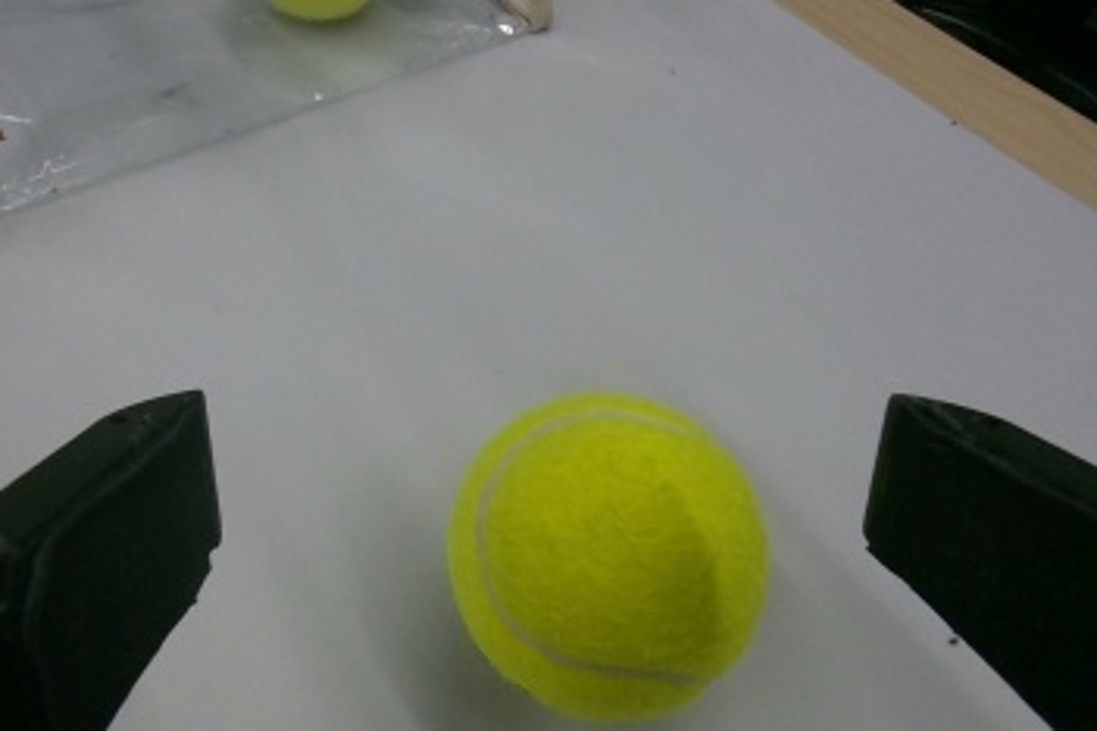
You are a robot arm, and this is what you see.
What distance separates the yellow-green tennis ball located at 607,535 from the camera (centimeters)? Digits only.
11.7
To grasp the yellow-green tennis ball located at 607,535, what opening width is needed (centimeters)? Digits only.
5.9
